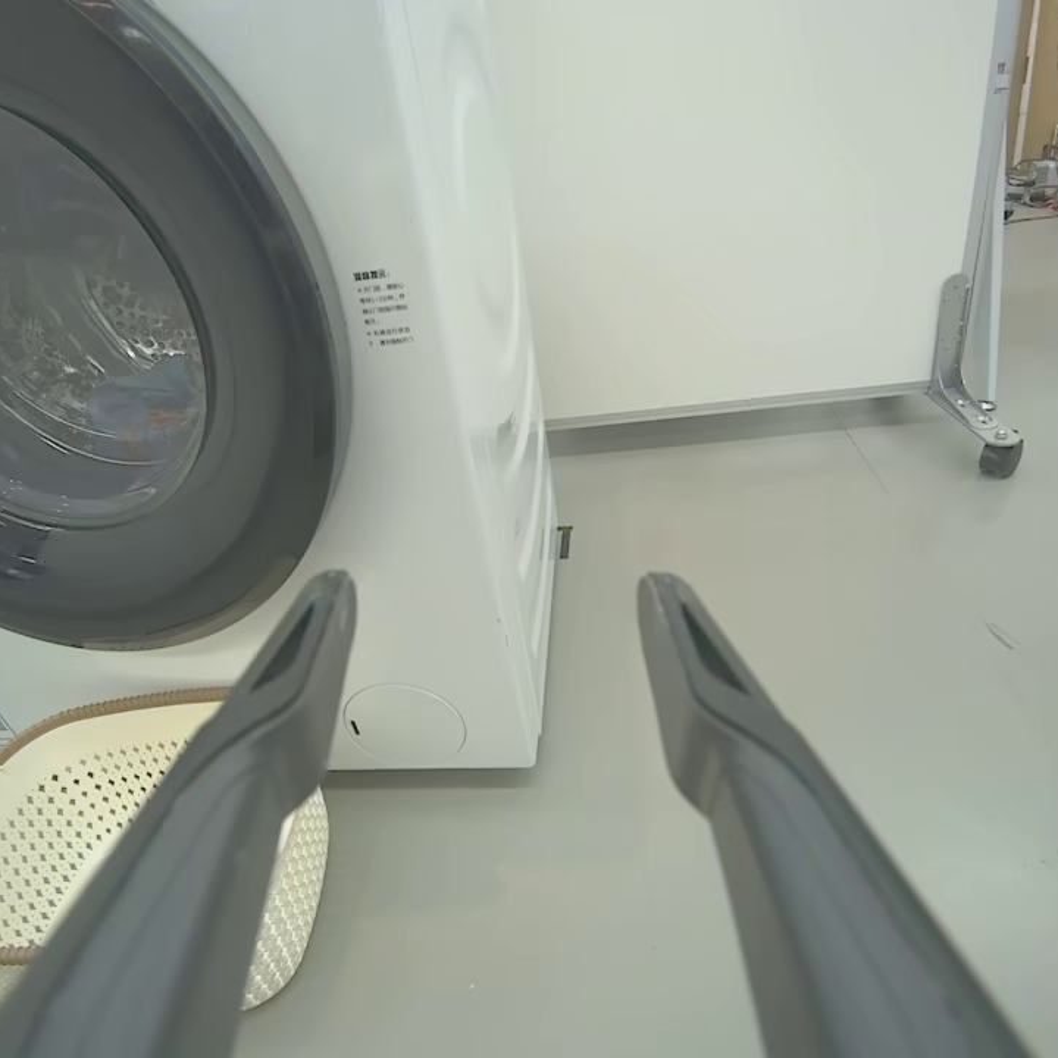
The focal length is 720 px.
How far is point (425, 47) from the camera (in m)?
0.413
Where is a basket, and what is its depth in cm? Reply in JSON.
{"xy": [74, 773], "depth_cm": 66.6}
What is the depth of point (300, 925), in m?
0.551
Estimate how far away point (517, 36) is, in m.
0.891
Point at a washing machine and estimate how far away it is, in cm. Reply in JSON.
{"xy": [87, 244], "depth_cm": 45.2}
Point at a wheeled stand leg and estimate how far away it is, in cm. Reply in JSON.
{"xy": [948, 391], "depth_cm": 107.1}
